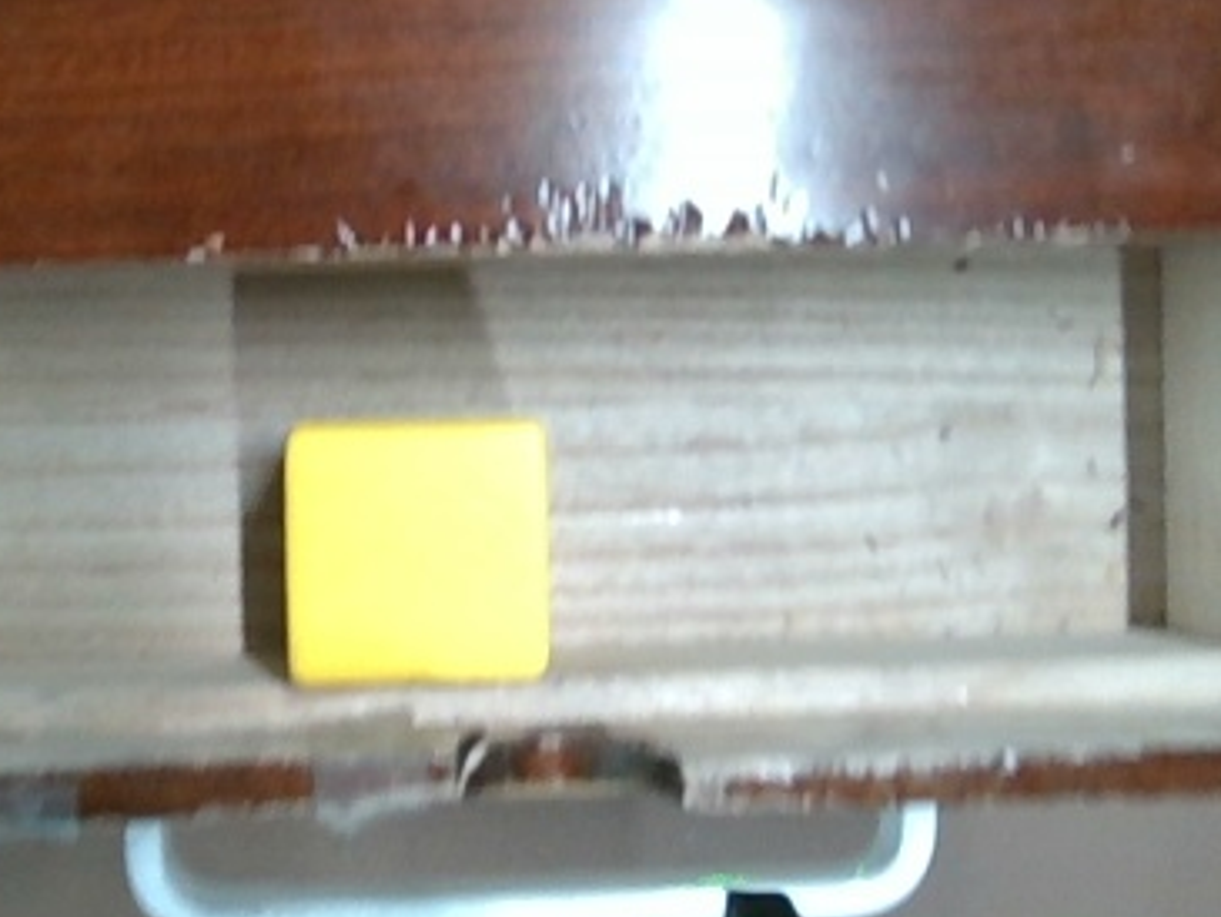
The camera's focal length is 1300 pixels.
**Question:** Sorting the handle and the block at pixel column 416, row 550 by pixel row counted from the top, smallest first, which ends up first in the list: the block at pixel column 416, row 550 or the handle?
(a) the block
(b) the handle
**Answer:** (a) the block

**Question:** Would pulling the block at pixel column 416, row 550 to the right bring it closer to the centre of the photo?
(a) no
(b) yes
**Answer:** (b) yes

